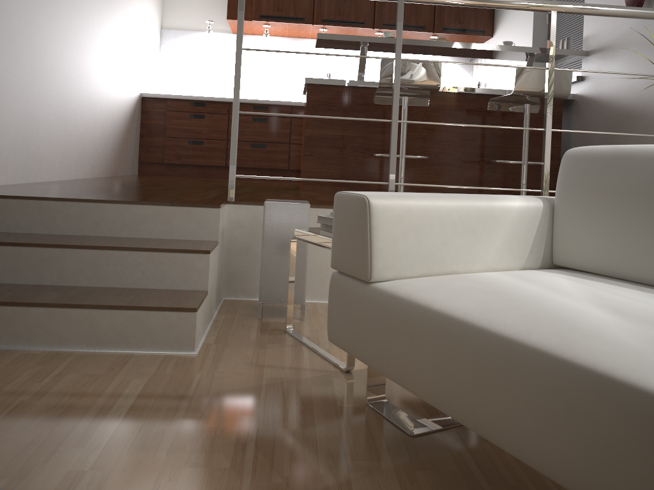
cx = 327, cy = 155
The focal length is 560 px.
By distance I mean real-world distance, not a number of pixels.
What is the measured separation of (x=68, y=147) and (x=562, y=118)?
3.53m

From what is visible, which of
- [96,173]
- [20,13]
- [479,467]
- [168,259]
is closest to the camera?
[479,467]

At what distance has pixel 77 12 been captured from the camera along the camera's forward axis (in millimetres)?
3783

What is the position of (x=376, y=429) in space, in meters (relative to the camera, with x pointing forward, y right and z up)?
(1.38, 0.12, -0.67)

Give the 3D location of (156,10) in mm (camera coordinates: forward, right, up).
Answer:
(5888, -1799, 1529)

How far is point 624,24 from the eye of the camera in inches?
136

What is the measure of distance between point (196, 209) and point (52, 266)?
0.57 metres

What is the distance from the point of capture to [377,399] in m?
1.53

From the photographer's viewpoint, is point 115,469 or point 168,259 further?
point 168,259

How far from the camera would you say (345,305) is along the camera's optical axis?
4.47ft

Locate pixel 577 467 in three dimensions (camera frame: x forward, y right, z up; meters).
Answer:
(0.79, 0.35, -0.44)

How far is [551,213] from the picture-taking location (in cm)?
160

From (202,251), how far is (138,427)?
2.69ft

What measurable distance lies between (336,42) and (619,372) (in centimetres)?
325

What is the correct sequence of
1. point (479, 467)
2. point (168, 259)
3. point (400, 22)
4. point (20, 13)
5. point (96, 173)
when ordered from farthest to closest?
point (96, 173), point (20, 13), point (400, 22), point (168, 259), point (479, 467)

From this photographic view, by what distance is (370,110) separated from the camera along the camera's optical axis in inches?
155

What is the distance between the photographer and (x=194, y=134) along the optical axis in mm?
5516

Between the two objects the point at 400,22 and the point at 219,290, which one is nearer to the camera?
the point at 219,290

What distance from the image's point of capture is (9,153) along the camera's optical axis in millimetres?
2961

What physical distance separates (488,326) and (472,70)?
5.69 m

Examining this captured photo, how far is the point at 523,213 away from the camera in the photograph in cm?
154

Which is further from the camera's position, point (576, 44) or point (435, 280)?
point (576, 44)

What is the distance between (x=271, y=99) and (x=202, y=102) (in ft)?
2.69
